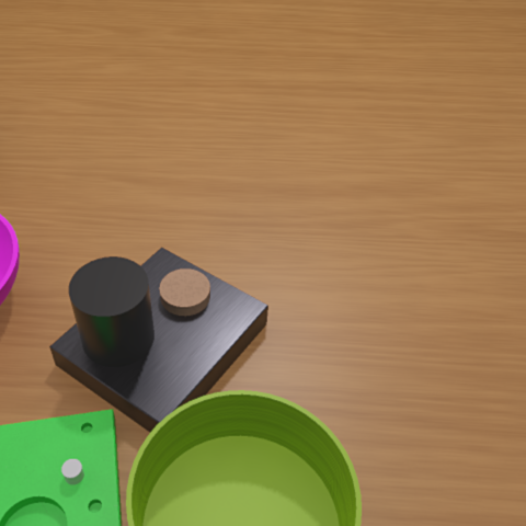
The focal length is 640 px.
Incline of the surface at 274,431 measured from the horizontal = 86°
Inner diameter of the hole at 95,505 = 0.6 cm
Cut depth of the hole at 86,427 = 0.3 cm
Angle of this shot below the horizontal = 46°
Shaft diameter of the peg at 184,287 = 2.5 cm
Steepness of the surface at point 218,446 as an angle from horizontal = 0°
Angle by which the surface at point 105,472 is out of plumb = 90°
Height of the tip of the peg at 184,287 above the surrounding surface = 0.7 cm
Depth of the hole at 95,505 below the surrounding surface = 0.4 cm
